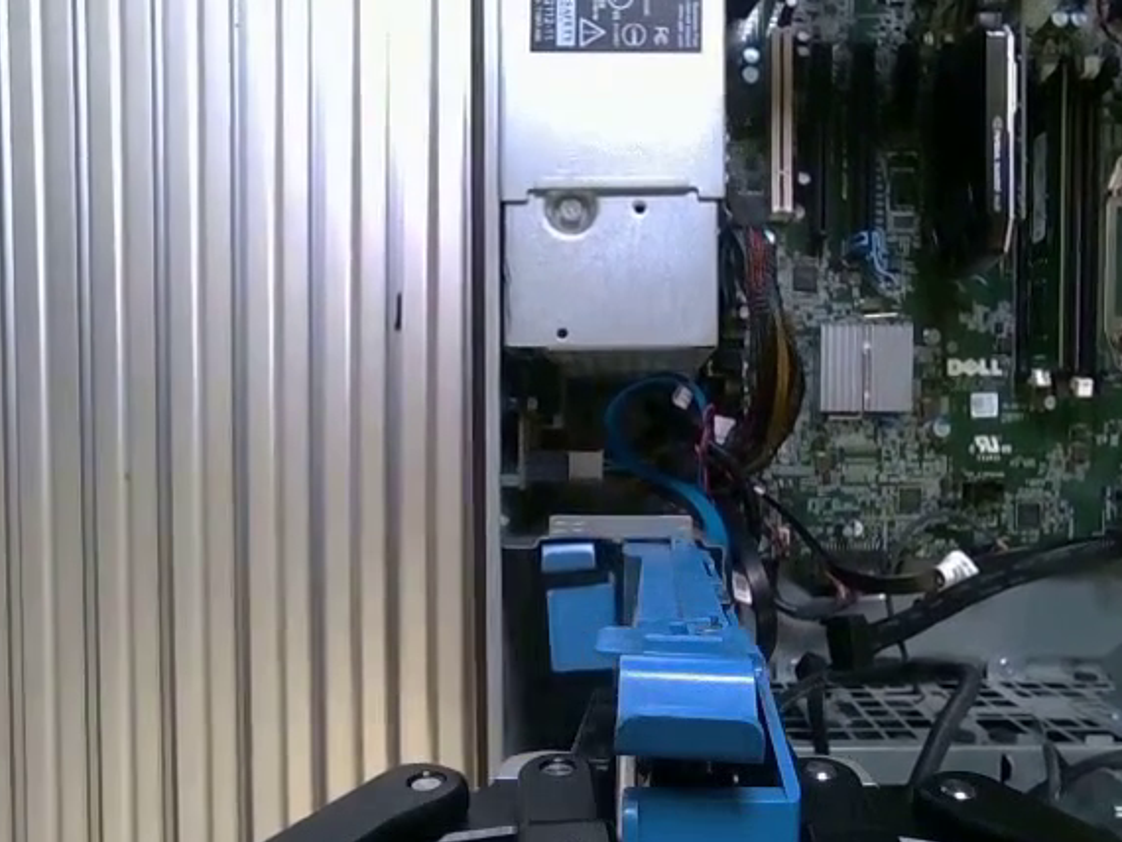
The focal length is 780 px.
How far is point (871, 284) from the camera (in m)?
0.368
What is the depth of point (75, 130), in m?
0.389
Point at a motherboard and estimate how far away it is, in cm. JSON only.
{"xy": [967, 335], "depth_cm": 36.9}
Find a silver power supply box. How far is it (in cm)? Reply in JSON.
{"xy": [613, 217], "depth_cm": 22.7}
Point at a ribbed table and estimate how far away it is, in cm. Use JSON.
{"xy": [219, 433], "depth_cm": 39.3}
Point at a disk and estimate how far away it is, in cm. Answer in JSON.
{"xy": [676, 650], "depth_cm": 13.4}
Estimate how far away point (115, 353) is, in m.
0.392
